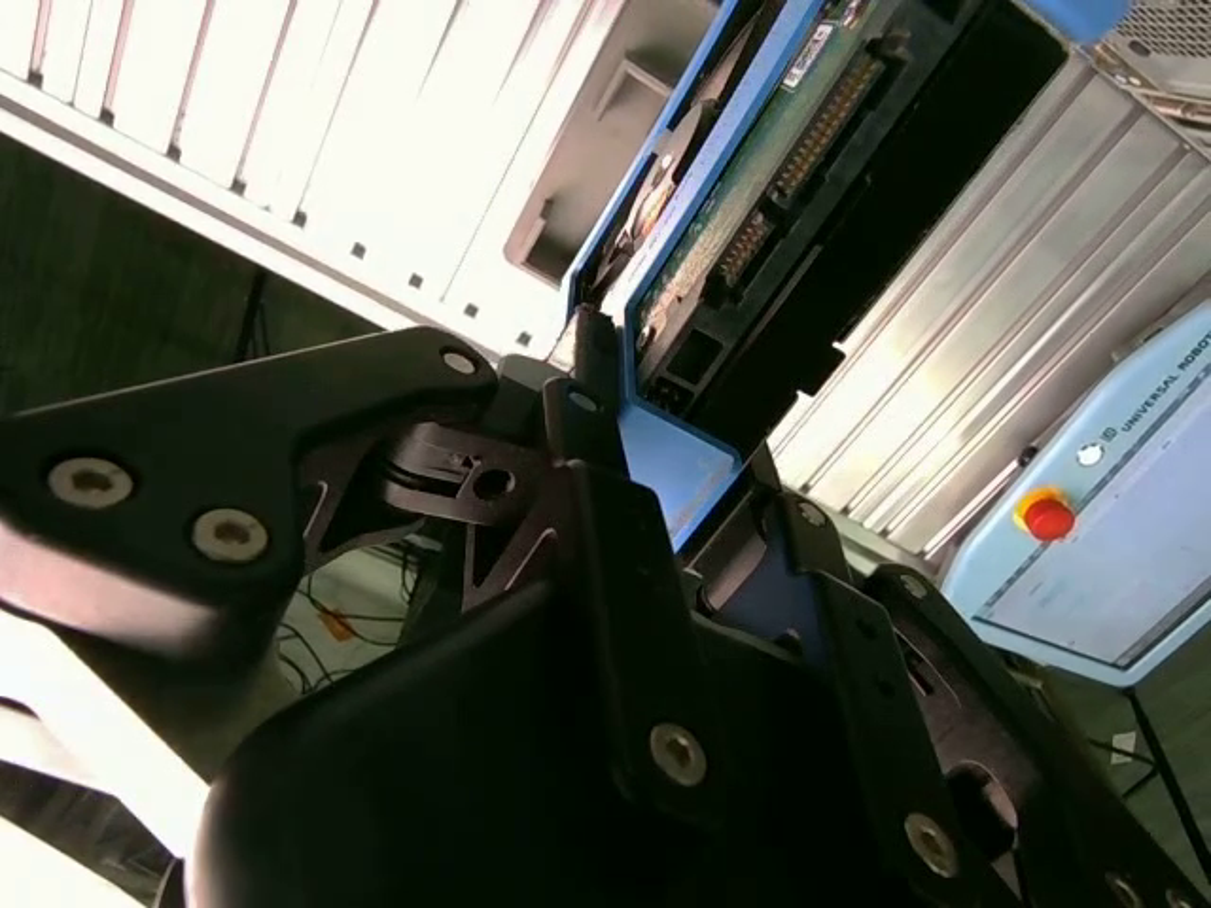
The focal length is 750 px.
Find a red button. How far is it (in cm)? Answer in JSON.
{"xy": [1049, 519], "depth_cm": 50.2}
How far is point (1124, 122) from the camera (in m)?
0.425
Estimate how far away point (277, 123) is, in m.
0.439
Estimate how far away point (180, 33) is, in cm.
41.5
